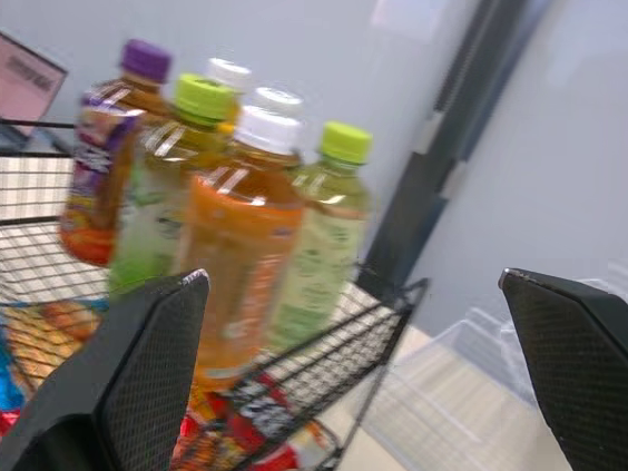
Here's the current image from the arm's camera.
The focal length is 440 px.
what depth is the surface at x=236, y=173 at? 8.1 inches
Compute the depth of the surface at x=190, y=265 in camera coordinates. 8.5 inches
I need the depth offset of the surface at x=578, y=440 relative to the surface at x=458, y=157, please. -26.8 inches
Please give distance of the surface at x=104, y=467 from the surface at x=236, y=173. 6.2 inches
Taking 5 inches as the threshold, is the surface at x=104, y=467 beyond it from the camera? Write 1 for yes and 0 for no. 0
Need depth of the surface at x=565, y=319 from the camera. 3.0 inches
